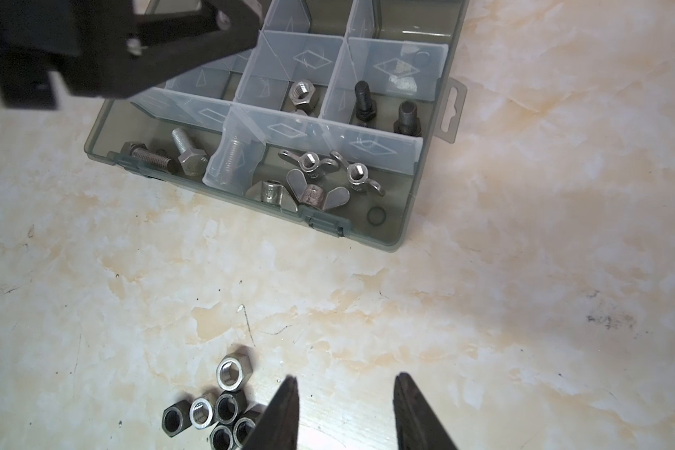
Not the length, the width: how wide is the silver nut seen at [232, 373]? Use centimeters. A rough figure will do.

3cm

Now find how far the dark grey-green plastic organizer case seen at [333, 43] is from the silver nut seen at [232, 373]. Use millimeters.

256mm

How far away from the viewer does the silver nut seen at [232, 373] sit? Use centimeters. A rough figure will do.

23cm

